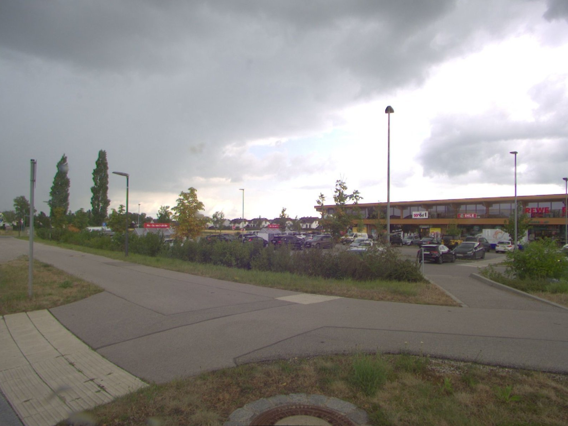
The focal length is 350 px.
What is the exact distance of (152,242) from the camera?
2430 cm

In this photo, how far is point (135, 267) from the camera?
12.8 m

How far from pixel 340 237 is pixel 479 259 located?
78.9ft

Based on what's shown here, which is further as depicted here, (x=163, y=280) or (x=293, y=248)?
(x=293, y=248)

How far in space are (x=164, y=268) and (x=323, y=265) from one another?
5.81 m

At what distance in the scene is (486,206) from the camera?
213 ft

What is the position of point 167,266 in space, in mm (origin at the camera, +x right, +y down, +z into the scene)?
(-4444, 1935, 13154)

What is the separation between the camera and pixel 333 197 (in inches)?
594

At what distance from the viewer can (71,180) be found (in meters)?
69.0

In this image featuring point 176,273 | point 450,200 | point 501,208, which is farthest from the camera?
point 450,200

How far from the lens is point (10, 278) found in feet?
29.0

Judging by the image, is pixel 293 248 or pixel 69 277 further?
pixel 293 248

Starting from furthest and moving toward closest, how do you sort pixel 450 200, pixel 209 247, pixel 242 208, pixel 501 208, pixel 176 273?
pixel 450 200 > pixel 501 208 > pixel 242 208 > pixel 209 247 > pixel 176 273

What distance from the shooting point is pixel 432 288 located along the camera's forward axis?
8.50 meters

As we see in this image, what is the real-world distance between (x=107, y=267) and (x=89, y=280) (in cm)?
422

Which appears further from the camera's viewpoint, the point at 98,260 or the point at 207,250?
the point at 207,250

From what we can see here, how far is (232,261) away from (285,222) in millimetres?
32060

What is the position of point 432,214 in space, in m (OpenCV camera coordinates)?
(30.56, 0.39, 72.12)

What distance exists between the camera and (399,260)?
34.3 ft

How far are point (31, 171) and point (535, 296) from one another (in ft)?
35.8

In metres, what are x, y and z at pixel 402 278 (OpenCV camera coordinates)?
(3.40, 1.81, 10.06)

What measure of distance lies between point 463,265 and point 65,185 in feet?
231

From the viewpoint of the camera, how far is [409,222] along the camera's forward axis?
223ft
